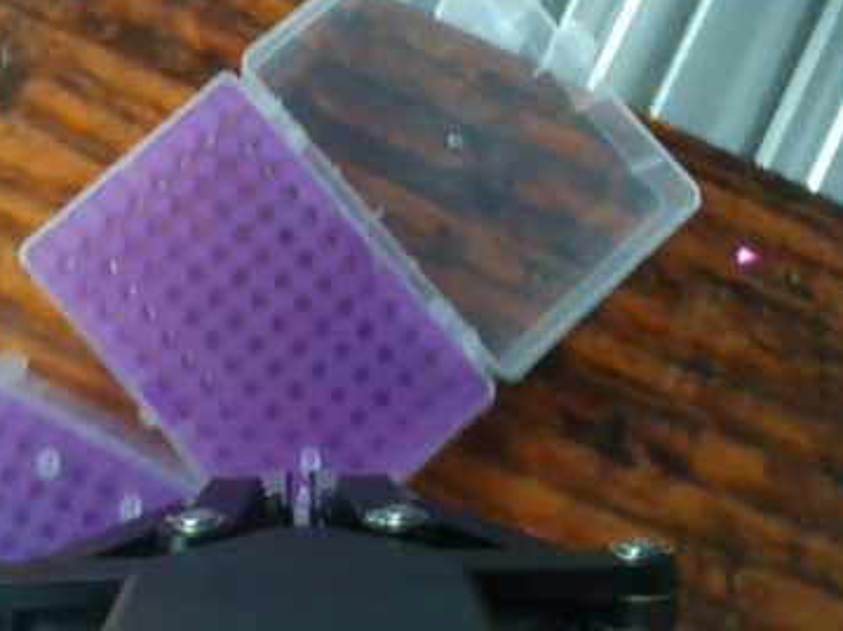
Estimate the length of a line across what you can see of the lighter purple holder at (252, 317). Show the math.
Physical span ≈ 8.1 cm
Edges: (148, 417), (362, 235)
Apparent span = √((362 − 148)² + (417 − 235)²) = 281 px
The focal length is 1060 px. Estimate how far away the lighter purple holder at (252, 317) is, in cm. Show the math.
Distance = focal length × physical span / apparent span = 1060 × 8.1 / 281 = 30.6 cm
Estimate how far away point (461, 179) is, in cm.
35.0
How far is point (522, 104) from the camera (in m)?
0.350
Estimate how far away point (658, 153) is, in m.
0.333
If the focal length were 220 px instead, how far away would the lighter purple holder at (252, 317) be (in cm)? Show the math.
Distance = focal length × physical span / apparent span = 220 × 8.1 / 281 = 6.3 cm
